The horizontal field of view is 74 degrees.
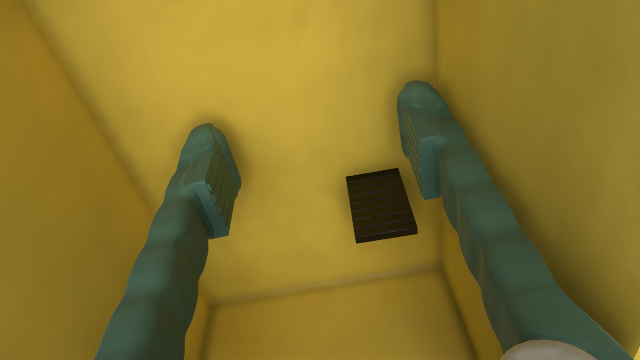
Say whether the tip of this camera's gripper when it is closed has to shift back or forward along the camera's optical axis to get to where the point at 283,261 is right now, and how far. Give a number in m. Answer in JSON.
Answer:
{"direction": "forward", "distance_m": 0.059}

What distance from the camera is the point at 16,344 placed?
11.9 cm

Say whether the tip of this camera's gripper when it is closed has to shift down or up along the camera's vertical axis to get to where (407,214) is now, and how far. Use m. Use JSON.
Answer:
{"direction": "down", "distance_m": 0.030}

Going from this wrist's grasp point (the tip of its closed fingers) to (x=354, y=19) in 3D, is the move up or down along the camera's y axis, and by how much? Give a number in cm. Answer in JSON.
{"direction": "up", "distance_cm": 4.3}

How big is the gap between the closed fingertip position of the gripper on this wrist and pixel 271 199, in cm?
4.6

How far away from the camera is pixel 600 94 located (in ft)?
0.221

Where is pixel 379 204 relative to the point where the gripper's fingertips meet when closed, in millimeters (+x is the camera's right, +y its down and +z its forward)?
(28, 27, 5)

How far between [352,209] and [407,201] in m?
0.024

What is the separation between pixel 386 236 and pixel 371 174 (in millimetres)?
38

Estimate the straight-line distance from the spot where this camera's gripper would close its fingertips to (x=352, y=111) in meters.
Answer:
0.020

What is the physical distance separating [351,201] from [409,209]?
0.084ft

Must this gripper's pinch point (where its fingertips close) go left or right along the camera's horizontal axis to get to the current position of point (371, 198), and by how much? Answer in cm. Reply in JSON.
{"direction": "right", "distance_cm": 2.5}

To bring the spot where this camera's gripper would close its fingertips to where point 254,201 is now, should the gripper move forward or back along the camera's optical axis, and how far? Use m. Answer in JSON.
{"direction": "forward", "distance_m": 0.031}

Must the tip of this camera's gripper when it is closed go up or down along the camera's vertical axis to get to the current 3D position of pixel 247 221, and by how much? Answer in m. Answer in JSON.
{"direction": "down", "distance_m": 0.037}

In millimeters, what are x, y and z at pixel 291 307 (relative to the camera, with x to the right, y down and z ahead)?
(-16, 73, 241)

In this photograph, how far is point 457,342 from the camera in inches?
8.15

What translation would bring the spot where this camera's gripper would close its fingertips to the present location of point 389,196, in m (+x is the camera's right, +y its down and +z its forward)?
(0.032, 0.024, 0.008)

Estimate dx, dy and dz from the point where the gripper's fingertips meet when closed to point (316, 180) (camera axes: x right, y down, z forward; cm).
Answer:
(0.0, 1.7, 2.5)

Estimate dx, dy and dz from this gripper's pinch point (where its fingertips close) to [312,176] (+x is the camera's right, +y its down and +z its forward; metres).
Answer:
(-0.001, 0.015, 0.023)

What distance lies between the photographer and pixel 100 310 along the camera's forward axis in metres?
0.155
